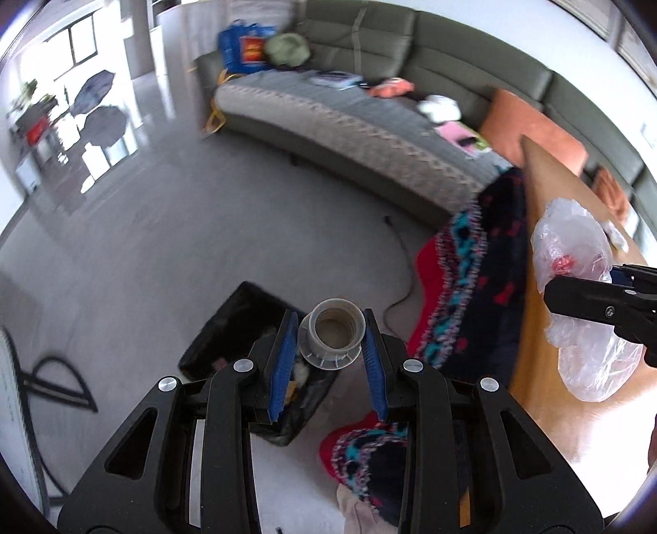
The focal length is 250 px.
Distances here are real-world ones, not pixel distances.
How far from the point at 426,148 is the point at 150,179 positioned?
58.10 inches

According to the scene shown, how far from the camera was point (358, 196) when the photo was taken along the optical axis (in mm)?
1188

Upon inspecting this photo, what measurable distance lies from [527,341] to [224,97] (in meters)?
1.461

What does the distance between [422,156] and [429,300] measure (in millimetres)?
471

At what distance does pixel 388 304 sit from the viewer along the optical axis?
90.9 centimetres

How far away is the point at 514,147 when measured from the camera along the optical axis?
0.817m

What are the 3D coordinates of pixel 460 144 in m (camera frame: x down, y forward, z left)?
(-0.451, 0.801, -0.496)

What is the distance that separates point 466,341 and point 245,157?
137.7cm

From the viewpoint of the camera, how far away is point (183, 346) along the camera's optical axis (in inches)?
29.20

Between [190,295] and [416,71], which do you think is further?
[416,71]

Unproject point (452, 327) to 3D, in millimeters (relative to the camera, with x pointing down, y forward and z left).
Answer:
(133, 467, -250)

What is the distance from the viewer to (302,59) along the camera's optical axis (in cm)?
106.1

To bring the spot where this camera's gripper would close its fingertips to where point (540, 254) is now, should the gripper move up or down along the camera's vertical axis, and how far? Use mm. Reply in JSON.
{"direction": "up", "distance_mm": 39}

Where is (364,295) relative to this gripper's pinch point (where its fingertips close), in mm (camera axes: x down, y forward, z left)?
(87, 792, -124)

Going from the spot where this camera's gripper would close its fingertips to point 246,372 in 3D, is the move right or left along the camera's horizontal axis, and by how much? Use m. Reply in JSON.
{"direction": "left", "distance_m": 0.026}

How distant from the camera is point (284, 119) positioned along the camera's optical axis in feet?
3.116

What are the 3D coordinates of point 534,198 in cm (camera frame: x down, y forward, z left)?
(-9.6, 28.1, -30.6)

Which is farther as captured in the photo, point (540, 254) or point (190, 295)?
point (190, 295)

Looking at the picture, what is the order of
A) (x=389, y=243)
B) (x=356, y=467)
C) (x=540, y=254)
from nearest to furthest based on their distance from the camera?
(x=540, y=254) < (x=356, y=467) < (x=389, y=243)

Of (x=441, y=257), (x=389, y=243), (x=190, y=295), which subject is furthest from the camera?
(x=389, y=243)

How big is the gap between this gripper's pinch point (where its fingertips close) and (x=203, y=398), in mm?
80

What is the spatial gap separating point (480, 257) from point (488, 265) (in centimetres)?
7.7

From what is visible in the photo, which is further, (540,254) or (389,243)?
(389,243)

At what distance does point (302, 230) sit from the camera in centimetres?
105.2

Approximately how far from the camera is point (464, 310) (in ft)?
1.485

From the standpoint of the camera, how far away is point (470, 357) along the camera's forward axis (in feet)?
1.078

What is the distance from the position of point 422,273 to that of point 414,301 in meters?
0.153
